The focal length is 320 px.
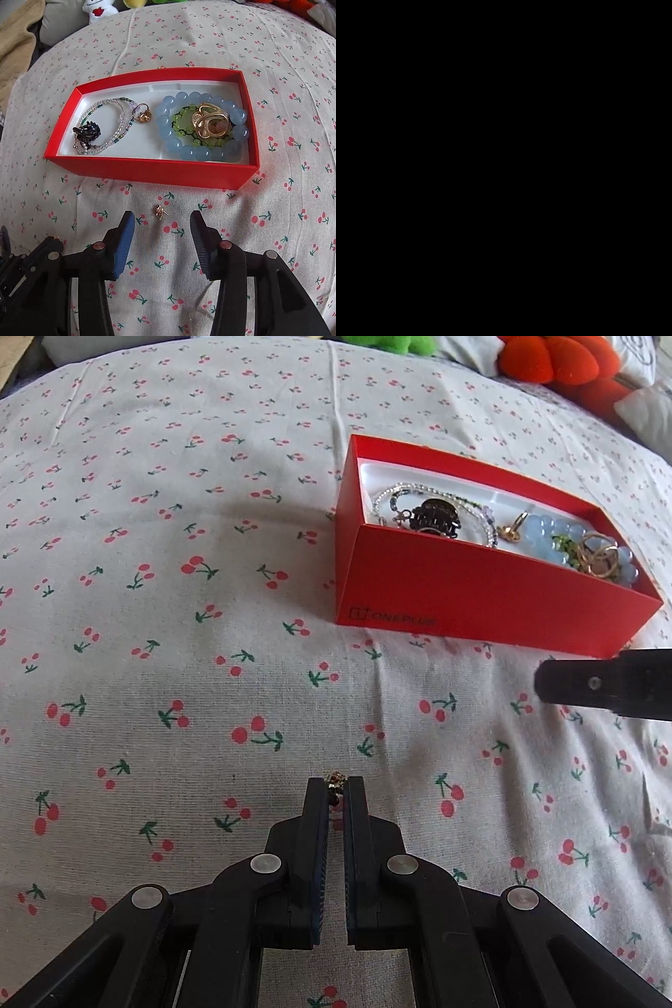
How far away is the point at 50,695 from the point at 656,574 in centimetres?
46.8

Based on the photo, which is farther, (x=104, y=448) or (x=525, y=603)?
(x=104, y=448)

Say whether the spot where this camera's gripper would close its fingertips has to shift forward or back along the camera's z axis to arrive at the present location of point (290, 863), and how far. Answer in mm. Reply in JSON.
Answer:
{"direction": "back", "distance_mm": 51}

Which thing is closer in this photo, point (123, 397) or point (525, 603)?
point (525, 603)

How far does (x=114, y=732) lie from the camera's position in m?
0.127

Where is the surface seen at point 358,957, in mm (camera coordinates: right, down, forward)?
(7, 92, 98)

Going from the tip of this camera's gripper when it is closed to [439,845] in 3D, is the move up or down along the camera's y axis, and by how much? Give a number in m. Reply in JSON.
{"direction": "down", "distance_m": 0.025}

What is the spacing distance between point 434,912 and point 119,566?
0.196 metres

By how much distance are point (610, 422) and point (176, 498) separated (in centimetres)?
92.3

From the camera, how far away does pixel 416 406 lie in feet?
1.060

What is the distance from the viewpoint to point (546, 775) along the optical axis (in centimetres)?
14.9

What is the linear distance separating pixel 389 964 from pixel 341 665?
0.117 m

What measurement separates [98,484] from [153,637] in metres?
0.163

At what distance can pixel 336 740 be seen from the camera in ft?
0.467

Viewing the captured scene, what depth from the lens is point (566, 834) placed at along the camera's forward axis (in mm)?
132

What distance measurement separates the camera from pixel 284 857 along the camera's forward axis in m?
0.083

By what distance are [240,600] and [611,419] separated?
939mm

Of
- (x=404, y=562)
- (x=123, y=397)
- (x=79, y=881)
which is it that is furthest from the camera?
(x=123, y=397)

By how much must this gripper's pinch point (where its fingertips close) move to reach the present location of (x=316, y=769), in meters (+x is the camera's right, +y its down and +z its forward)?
(-0.008, -0.003, 0.006)

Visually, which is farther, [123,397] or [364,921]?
[123,397]

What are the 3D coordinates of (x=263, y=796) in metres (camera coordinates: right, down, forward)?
(-0.026, 0.044, 0.127)

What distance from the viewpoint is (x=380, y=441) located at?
0.598 feet

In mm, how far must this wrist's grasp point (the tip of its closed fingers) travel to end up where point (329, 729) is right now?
23

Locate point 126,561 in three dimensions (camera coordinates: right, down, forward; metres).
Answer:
(-0.109, -0.058, 0.170)

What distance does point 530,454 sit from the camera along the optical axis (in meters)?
0.338

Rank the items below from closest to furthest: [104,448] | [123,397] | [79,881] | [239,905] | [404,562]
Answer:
[239,905]
[79,881]
[404,562]
[104,448]
[123,397]

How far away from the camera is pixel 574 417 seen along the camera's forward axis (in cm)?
41.7
